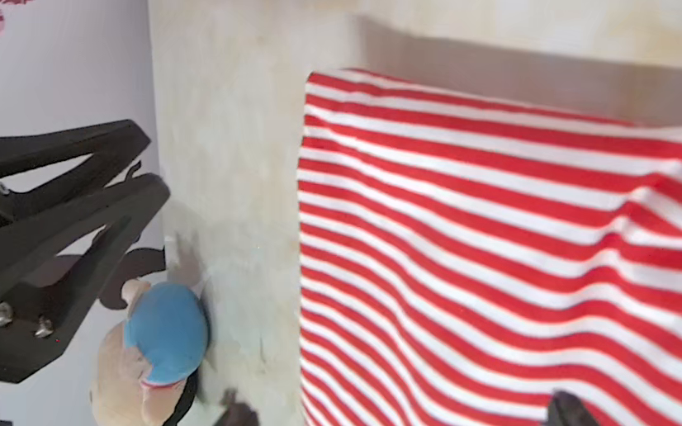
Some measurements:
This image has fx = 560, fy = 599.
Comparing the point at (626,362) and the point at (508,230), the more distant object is the point at (508,230).
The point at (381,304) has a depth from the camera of 23.4 cm.
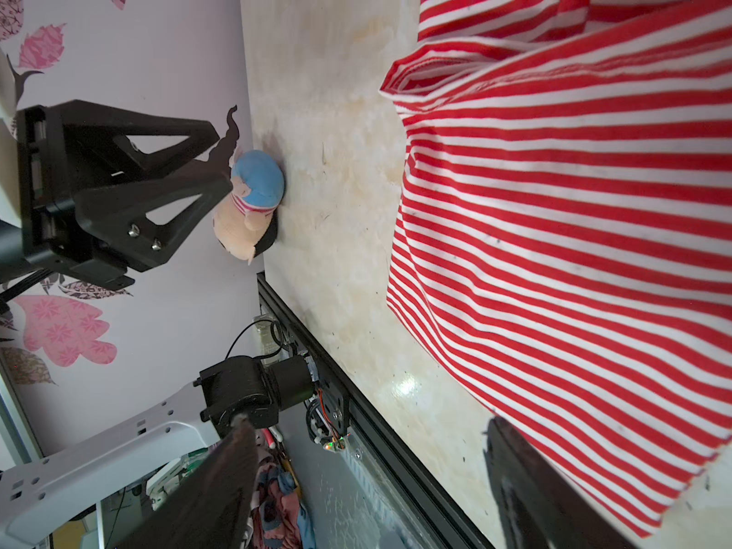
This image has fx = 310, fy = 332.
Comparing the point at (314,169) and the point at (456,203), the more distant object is the point at (314,169).
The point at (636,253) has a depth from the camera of 12.3 cm.
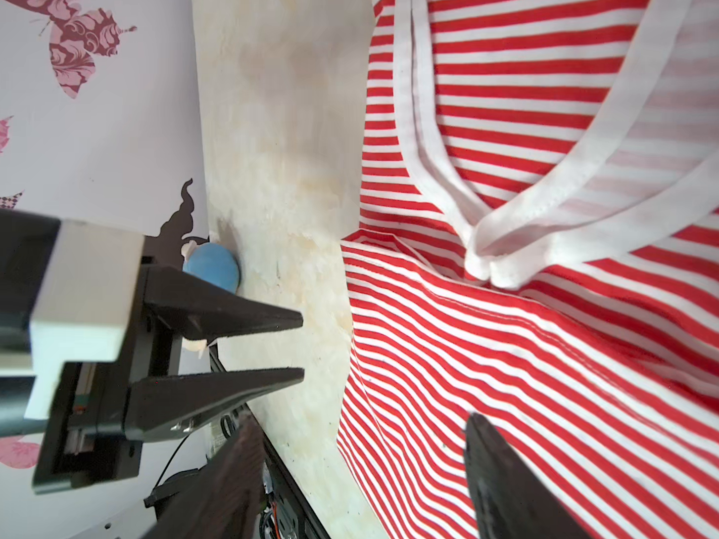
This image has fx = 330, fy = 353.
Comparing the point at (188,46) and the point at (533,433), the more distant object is the point at (188,46).
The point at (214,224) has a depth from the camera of 59.5 cm.
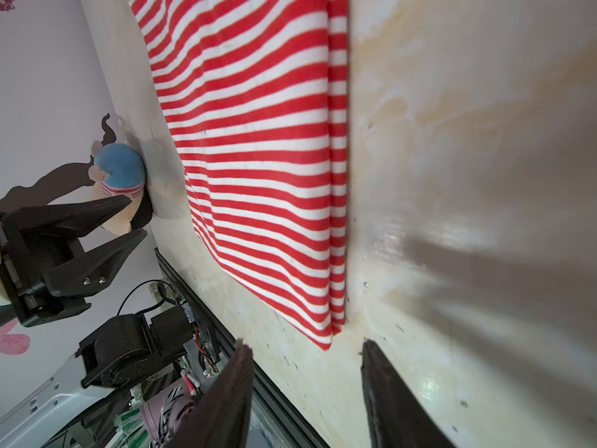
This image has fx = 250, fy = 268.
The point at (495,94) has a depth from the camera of 6.3 cm.
